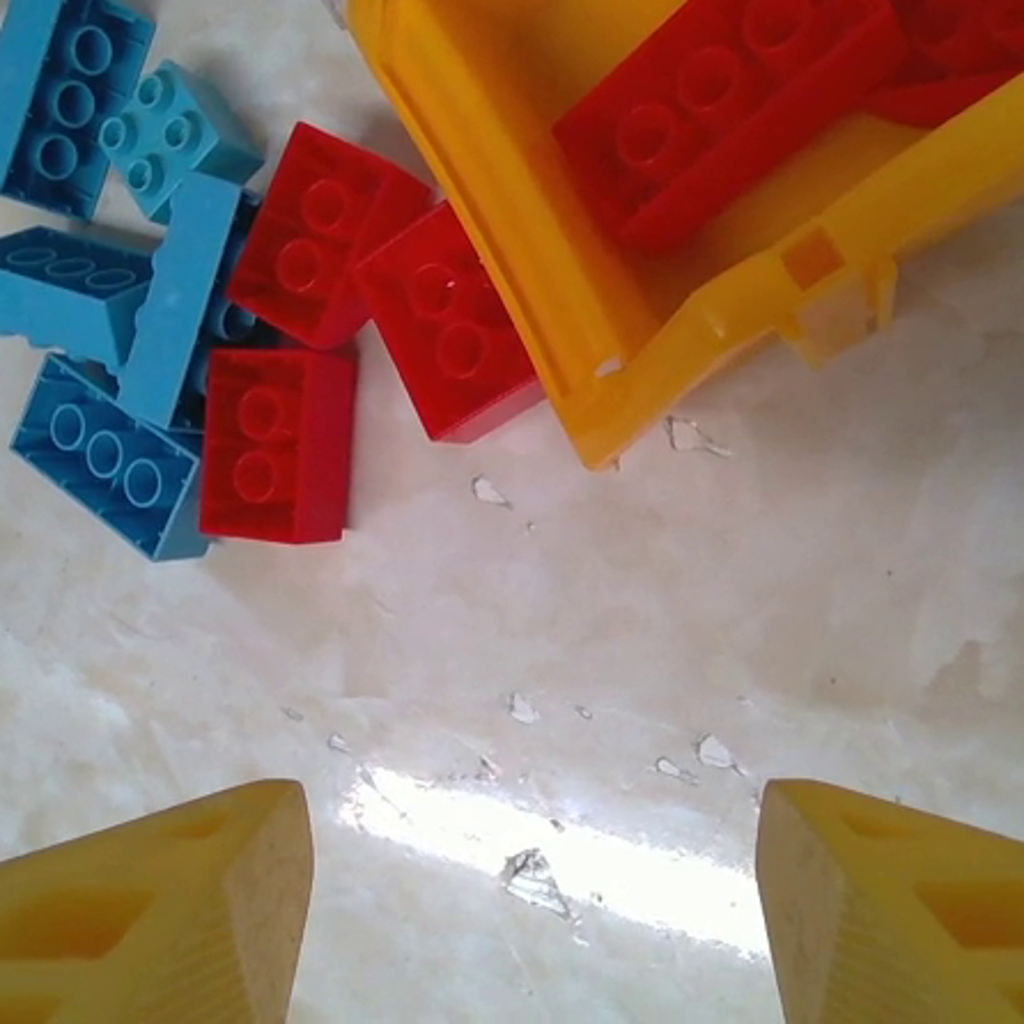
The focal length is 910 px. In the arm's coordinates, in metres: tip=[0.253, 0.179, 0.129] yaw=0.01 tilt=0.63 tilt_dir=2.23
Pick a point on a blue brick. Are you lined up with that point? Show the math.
Blue brick: at (72, 49)
Going straight down, the gripper lands at: (743, 656)
Error right in the image ≈ -0.178 m
Error up in the image ≈ 0.165 m
Image right, in the arm's axes = (cos(yaw), sin(yaw)) = (cos(0.01), sin(0.01)) = (1.000, 0.010)
Image up, in the arm's axes = (-sin(yaw), cos(yaw)) = (-0.010, 1.000)
Move = error right · image right + error up · image up = -0.178 · (1.000, 0.010) + 0.165 · (-0.010, 1.000) = (-0.180, 0.163) m
Goal = tip + move = (0.253, 0.179) + (-0.180, 0.163) = (0.073, 0.342) m
Length of the move = √((-0.180)² + 0.163²) = 0.243 m
Lined up (within 0.02 m)? 0.243 ≥ 0.02, so no
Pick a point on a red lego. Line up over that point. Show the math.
Red lego: at (336, 203)
Going straight down, the gripper lands at: (743, 656)
Error right in the image ≈ -0.093 m
Error up in the image ≈ 0.110 m
Image right, in the arm's axes = (cos(yaw), sin(yaw)) = (cos(0.01), sin(0.01)) = (1.000, 0.010)
Image up, in the arm's axes = (-sin(yaw), cos(yaw)) = (-0.010, 1.000)
Move = error right · image right + error up · image up = -0.093 · (1.000, 0.010) + 0.110 · (-0.010, 1.000) = (-0.094, 0.109) m
Goal = tip + move = (0.253, 0.179) + (-0.094, 0.109) = (0.159, 0.288) m
Length of the move = √((-0.094)² + 0.109²) = 0.144 m
Lined up already (within 0.02 m)? 0.144 ≥ 0.02, so no
